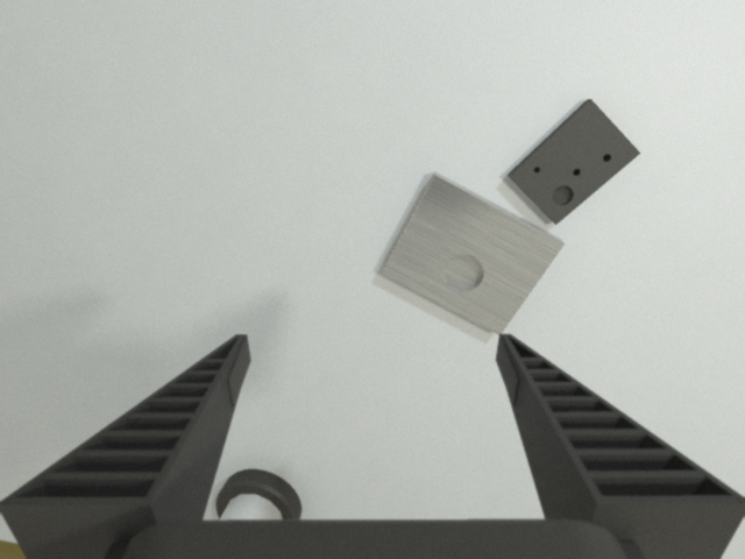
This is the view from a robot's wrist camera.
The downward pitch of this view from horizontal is 67 deg.
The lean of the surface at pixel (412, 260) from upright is 90 deg.
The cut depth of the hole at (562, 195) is 0.5 cm.
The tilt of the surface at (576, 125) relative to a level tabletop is 1 deg.
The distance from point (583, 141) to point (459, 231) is 10.4 cm.
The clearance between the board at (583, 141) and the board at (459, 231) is 0.8 cm.
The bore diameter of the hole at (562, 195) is 1.4 cm.
